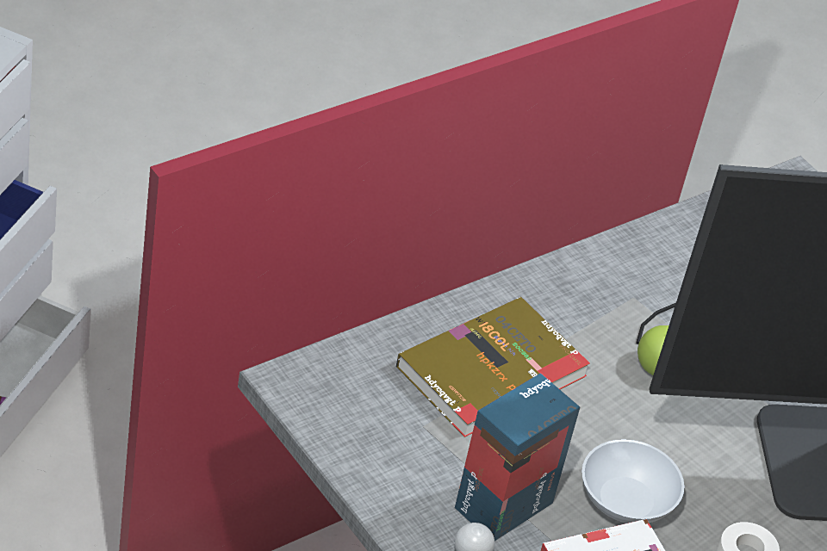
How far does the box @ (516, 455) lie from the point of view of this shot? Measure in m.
2.33 meters

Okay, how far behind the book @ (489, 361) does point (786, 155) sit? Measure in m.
1.46 meters

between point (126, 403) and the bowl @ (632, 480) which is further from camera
point (126, 403)

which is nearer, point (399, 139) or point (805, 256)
point (805, 256)

